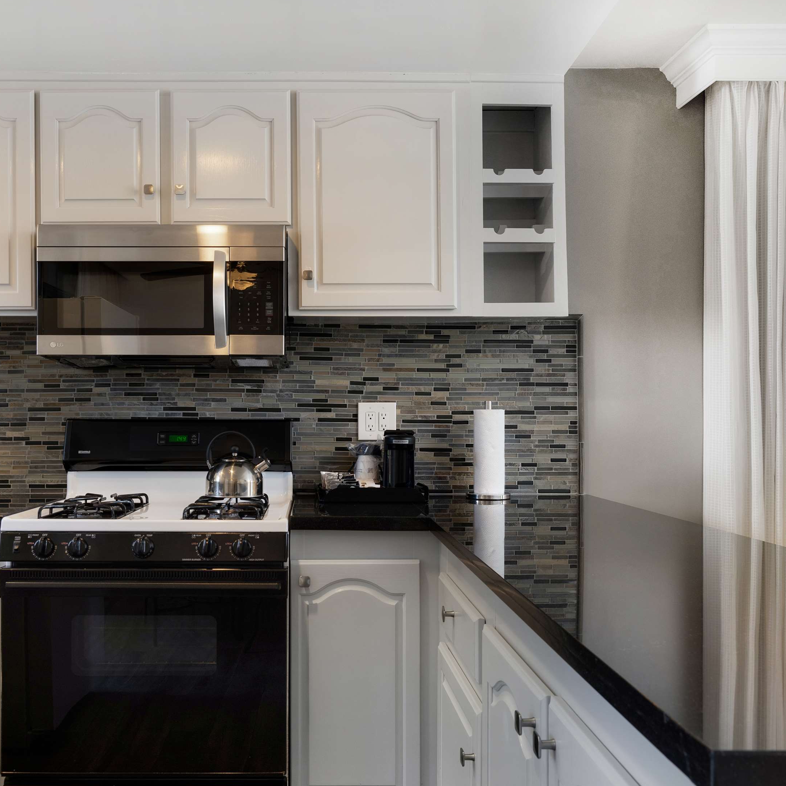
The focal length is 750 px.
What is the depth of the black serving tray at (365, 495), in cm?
218.6
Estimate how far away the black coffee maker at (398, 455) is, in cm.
221.5
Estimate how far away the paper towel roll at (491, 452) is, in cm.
227.0
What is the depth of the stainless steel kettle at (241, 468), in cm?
214.8
